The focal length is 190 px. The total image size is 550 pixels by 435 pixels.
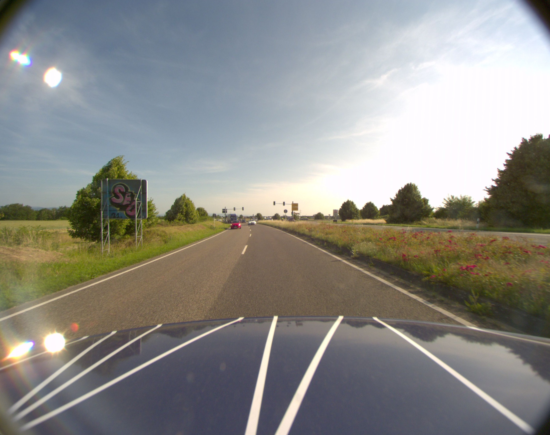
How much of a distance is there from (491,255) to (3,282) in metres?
12.2

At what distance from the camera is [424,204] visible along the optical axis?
33275 mm

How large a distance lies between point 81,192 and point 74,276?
34.1 feet

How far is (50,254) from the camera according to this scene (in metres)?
7.60

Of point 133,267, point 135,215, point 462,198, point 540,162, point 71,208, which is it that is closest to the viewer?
point 133,267

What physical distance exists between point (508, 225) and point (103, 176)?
3656 cm

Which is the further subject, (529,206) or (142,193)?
(529,206)

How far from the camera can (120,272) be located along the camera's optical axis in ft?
22.2

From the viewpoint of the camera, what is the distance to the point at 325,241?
421 inches

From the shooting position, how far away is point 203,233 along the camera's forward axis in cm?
2164

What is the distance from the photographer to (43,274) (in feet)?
18.6

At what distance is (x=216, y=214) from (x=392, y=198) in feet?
106

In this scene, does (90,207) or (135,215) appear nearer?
(135,215)

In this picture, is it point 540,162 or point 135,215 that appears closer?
point 135,215

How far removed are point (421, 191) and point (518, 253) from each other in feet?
119

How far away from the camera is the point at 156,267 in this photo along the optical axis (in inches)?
289

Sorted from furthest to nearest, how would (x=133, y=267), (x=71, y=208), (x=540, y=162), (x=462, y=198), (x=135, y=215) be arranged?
(x=462, y=198), (x=540, y=162), (x=71, y=208), (x=135, y=215), (x=133, y=267)

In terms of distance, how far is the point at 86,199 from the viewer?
1306cm

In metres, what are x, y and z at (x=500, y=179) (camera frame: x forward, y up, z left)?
(20.19, 4.20, -23.44)

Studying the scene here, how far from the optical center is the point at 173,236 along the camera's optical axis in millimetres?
15270

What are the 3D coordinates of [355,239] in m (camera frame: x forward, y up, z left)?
(8.40, -0.87, -3.47)

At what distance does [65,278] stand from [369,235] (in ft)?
40.9

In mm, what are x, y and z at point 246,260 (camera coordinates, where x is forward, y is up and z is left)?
(7886, -1661, 1217)
